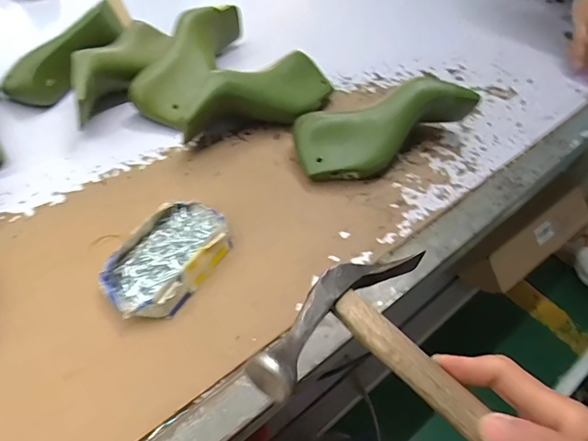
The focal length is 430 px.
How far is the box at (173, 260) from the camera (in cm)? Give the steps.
Endpoints: (218, 212), (118, 311)
True size ≈ 14.0 cm
Size in pixels = √((218 - 118)² + (311 - 212)²) = 141 px
Distance = focal length × true size / size in pixels = 430 × 14.0 / 141 = 42.7 cm
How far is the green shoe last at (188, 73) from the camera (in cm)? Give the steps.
Endpoints: (228, 5), (159, 123)
True size ≈ 19.4 cm
Size in pixels = √((228 - 159)² + (123 - 5)²) = 137 px
Distance = focal length × true size / size in pixels = 430 × 19.4 / 137 = 60.9 cm
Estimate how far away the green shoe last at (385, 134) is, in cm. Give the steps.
Endpoints: (297, 157), (479, 98)
True size ≈ 23.2 cm
Size in pixels = √((479 - 297)² + (157 - 98)²) = 191 px
Distance = focal length × true size / size in pixels = 430 × 23.2 / 191 = 52.2 cm
